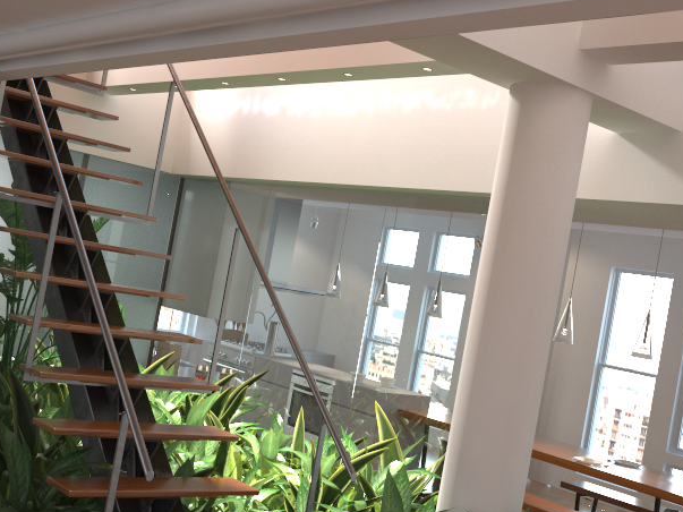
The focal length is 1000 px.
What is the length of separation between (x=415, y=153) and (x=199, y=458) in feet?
6.46

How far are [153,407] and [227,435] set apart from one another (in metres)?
1.32

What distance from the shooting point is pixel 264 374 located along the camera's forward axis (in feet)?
20.3

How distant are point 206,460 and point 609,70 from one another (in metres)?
2.53

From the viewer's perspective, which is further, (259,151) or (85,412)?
(259,151)

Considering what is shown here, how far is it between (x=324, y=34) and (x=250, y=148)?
173 inches

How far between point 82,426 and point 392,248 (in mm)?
2443

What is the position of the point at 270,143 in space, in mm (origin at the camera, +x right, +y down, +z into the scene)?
(-459, -730, 6577)

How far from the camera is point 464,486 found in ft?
12.2

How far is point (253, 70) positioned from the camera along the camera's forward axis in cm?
543

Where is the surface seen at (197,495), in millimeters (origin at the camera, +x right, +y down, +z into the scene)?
(-526, 881, 3720)

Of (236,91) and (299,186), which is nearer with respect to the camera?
(299,186)

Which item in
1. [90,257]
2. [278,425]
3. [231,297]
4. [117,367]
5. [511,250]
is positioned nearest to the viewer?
[117,367]

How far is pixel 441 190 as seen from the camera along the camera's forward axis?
209 inches

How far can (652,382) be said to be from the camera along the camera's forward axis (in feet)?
31.3

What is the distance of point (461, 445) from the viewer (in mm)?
3764

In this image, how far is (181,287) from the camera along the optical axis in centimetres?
745

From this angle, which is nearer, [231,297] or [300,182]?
[300,182]

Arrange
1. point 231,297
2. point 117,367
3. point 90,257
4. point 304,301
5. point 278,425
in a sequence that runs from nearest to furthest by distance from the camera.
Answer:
point 117,367 < point 90,257 < point 278,425 < point 304,301 < point 231,297

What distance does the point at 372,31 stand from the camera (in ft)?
7.48

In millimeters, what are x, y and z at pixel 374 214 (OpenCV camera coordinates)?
(194, -241, 5887)

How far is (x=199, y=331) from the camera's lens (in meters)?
7.17

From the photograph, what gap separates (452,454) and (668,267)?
20.9 feet
